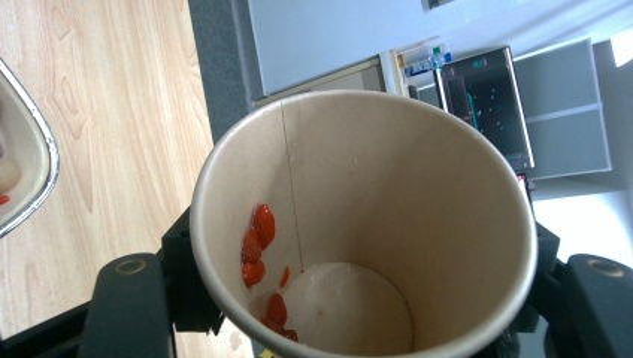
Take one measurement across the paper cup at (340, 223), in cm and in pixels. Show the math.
Real span: about 7.2 cm
Endpoints: (191, 223), (532, 223)
Span in the image = 532 - 191 = 341 px
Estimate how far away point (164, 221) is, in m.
0.382
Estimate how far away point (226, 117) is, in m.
1.447
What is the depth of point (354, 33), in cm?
140.1
